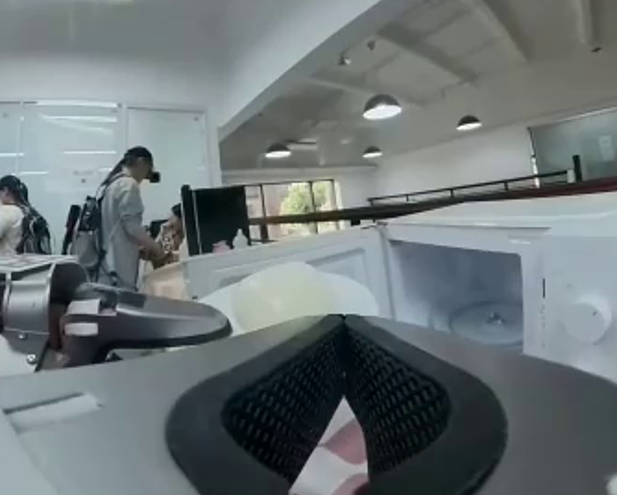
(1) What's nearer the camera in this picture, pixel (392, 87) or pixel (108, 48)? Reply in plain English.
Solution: It's pixel (108, 48).
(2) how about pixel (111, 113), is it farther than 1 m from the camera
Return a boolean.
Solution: True
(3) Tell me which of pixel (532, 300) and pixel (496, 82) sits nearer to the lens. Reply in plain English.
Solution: Pixel (532, 300) sits closer.
